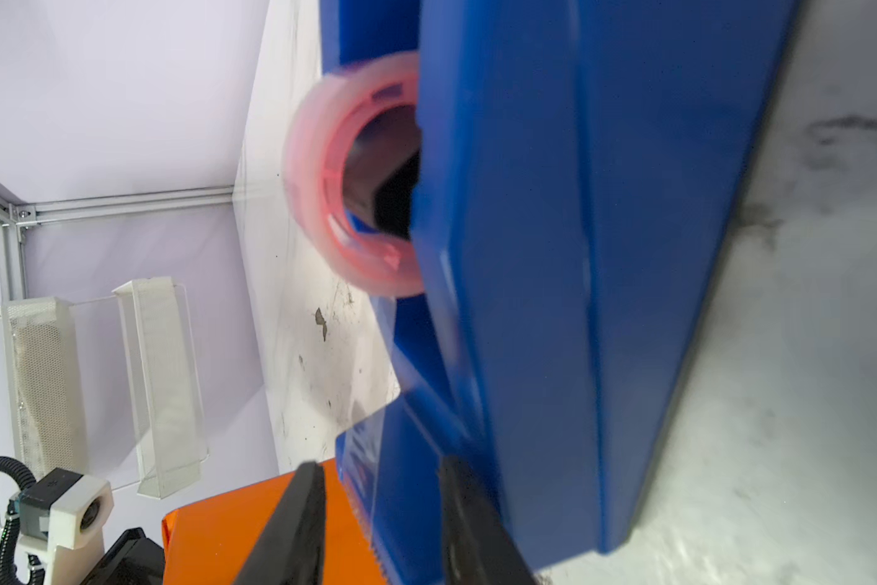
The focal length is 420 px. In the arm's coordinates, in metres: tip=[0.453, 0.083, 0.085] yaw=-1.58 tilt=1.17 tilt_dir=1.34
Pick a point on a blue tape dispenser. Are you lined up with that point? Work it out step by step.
Blue tape dispenser: pixel (595, 203)
Spot straight below the gripper: (587, 400)
Offset right in the picture ≈ 0.028 m
Offset up in the picture ≈ 0.061 m
Picture right, in the arm's axes = (cos(yaw), sin(yaw)) = (cos(-1.58), sin(-1.58)) = (-0.009, -1.000)
Picture up, in the arm's axes = (-sin(yaw), cos(yaw)) = (1.000, -0.009)
Move = offset right × picture right + offset up × picture up = 0.028 × (-0.009, -1.000) + 0.061 × (1.000, -0.009) = (0.061, -0.029) m
Target = tip + move = (0.453, 0.083) + (0.061, -0.029) = (0.514, 0.054) m
Distance to move = √(0.061² + (-0.029)²) = 0.068 m
Lined up (within 0.02 m)? 0.068 ≥ 0.02, so no
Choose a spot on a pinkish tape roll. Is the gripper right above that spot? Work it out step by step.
Pinkish tape roll: pixel (308, 170)
Spot straight below the gripper: (587, 400)
Offset right in the picture ≈ 0.001 m
Offset up in the picture ≈ 0.065 m
Picture right, in the arm's axes = (cos(yaw), sin(yaw)) = (cos(-1.58), sin(-1.58)) = (-0.009, -1.000)
Picture up, in the arm's axes = (-sin(yaw), cos(yaw)) = (1.000, -0.009)
Move = offset right × picture right + offset up × picture up = 0.001 × (-0.009, -1.000) + 0.065 × (1.000, -0.009) = (0.065, -0.002) m
Target = tip + move = (0.453, 0.083) + (0.065, -0.002) = (0.518, 0.081) m
Distance to move = √(0.065² + (-0.002)²) = 0.065 m
Lined up (within 0.02 m)? 0.065 ≥ 0.02, so no
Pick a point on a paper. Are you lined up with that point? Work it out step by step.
Paper: pixel (227, 545)
Spot straight below the gripper: (587, 400)
Offset right in the picture ≈ -0.155 m
Offset up in the picture ≈ -0.167 m
Picture right, in the arm's axes = (cos(yaw), sin(yaw)) = (cos(-1.58), sin(-1.58)) = (-0.009, -1.000)
Picture up, in the arm's axes = (-sin(yaw), cos(yaw)) = (1.000, -0.009)
Move = offset right × picture right + offset up × picture up = -0.155 × (-0.009, -1.000) + (-0.167) × (1.000, -0.009) = (-0.166, 0.157) m
Target = tip + move = (0.453, 0.083) + (-0.166, 0.157) = (0.287, 0.240) m
Distance to move = √((-0.166)² + 0.157²) = 0.228 m
Lined up (within 0.02 m)? 0.228 ≥ 0.02, so no
